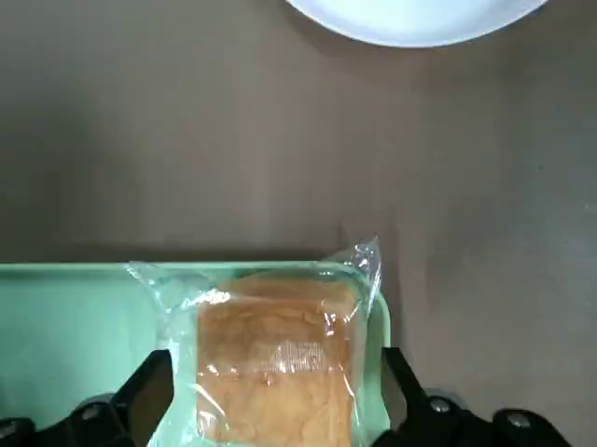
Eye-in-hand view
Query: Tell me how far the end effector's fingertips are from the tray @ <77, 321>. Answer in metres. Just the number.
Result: 0.136
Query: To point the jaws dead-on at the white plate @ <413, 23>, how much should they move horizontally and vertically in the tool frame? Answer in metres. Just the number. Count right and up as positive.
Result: [0.065, 0.152]
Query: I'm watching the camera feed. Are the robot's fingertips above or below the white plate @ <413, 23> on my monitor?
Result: below
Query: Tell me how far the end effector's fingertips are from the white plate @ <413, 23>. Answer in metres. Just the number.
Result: 0.171
